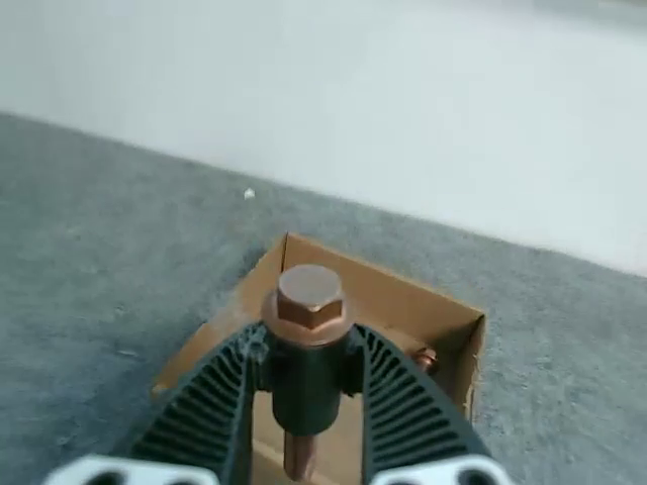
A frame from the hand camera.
Q: How long would a straight line from the spot at pixel <104, 289> to the spot at pixel <1, 172> be (cm)? Roughly is fine. Answer in JSON.
A: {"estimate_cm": 20}
Q: checking depth order, the spot at pixel <1, 172> or the spot at pixel <104, 289> nearer the camera? Answer in JSON.
A: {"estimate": "spot at pixel <104, 289>"}
Q: Measure how far the spot at pixel <66, 73> and the spot at pixel <105, 276> are from each other. Give it in cm. Roughly is fine. Answer in JSON.
A: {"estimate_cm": 25}
Q: Does the camera see the spot at pixel <565, 185> at a greater distance than the spot at pixel <105, 276>? Answer in JSON.
A: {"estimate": true}
Q: How far does the camera sit from the spot at pixel <502, 308> (cm)? Roughly is fine. Answer in JSON.
A: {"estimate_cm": 38}
Q: What's the z-distance of the spot at pixel <330, 447> from the camera (cm)? Roughly is fine. Answer in JSON.
A: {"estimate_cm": 27}
Q: What's the camera's distance to the spot at pixel <66, 73> (cm)? Roughly is fine. Answer in JSON.
A: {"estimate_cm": 46}
Q: Please estimate how far the spot at pixel <565, 185> lies from the spot at pixel <330, 447>. Give it in cm. Roughly is fine. Answer in JSON.
A: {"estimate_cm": 31}
